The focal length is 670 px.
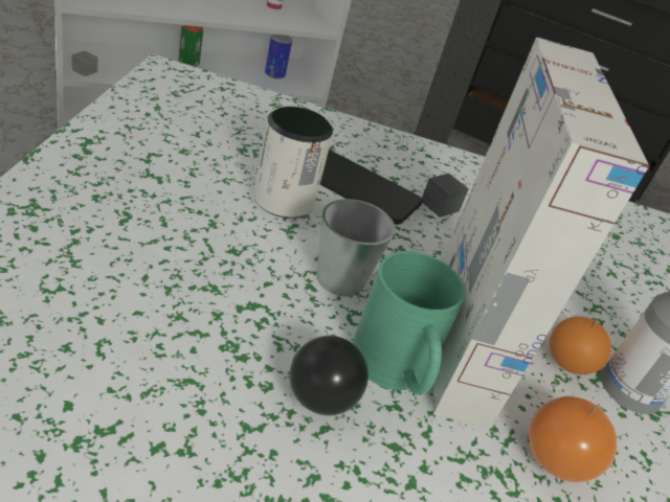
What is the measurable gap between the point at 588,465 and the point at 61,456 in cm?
40.9

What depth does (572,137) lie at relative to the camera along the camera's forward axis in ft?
1.445

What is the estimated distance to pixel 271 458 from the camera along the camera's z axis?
0.531 m

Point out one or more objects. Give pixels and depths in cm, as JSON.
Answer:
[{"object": "ball", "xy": [329, 375], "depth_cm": 53.5}, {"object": "phone", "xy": [369, 187], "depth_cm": 86.3}, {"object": "mug", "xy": [405, 325], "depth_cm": 56.8}, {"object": "box", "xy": [533, 225], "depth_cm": 47.3}]

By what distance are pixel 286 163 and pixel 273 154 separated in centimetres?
1.7

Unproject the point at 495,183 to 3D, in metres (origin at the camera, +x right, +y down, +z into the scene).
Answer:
(0.143, -0.060, 0.600)

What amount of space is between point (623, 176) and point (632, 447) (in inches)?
12.29

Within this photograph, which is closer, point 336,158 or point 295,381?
point 295,381

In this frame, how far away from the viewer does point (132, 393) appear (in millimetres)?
548

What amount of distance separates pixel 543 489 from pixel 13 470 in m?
0.417

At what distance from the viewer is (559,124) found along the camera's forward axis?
0.467m

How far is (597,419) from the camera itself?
55.4cm

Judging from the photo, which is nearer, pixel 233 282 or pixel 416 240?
pixel 233 282

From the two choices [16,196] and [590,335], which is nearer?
[590,335]

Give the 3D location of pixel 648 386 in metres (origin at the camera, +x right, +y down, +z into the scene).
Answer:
(0.300, 0.130, 0.645)

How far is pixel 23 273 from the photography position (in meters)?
0.623

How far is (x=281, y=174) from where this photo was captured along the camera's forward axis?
2.442 feet

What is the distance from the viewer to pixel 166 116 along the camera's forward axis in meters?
0.901
